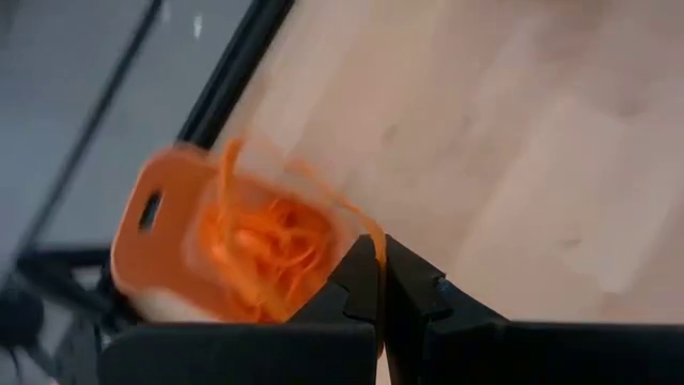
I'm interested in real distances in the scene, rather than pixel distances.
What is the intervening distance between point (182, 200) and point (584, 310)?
284 mm

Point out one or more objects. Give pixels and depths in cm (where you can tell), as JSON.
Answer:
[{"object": "orange basket", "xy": [160, 241], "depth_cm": 25.6}, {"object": "orange band", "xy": [284, 227]}]

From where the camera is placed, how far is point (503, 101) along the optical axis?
23.2 cm

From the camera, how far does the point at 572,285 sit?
0.701ft

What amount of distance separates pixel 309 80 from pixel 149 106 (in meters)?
1.268

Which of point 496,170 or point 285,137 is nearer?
point 496,170

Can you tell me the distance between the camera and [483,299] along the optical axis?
225 millimetres

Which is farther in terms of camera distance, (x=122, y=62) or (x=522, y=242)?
(x=122, y=62)

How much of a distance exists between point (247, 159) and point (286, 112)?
0.049 metres

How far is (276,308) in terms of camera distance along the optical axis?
0.229 m

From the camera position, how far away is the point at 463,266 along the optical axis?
23.0 centimetres

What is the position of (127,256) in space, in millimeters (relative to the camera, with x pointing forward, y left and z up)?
(234, 148, -41)

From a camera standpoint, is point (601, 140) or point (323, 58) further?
point (323, 58)

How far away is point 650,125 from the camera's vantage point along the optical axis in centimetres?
21.0

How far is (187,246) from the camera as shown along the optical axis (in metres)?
0.275

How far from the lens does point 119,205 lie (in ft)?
4.249

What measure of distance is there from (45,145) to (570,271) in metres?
1.843

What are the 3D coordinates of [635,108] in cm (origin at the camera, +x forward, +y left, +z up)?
(21.3, -18.0, 5.4)
